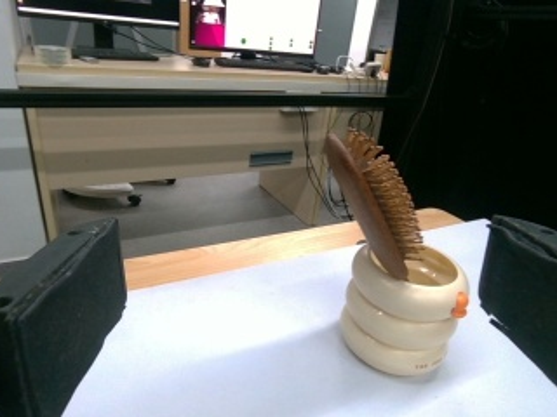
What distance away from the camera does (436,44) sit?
1.382m

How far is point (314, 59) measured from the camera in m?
1.868

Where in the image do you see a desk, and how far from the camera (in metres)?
[154, 131], 1.377 metres

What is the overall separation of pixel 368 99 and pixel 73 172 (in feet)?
3.580

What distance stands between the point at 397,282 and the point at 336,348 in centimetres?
10.5

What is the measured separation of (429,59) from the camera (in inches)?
55.57

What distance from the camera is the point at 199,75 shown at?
134.9 cm

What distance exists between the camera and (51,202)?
4.322 feet

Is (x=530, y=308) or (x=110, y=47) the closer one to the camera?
(x=530, y=308)

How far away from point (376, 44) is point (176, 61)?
3.420 m

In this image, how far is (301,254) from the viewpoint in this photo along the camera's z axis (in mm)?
553

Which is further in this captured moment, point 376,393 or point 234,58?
point 234,58

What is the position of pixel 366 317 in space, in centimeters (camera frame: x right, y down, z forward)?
(7.8, 9.8, 34.2)

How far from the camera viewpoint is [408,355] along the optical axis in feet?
1.107

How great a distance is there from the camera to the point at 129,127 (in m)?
1.328

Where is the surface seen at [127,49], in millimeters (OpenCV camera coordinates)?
(-685, -723, 1679)

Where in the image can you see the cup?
(404,320)

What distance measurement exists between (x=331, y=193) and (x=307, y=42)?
2.545 ft

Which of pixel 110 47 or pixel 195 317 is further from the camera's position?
pixel 110 47
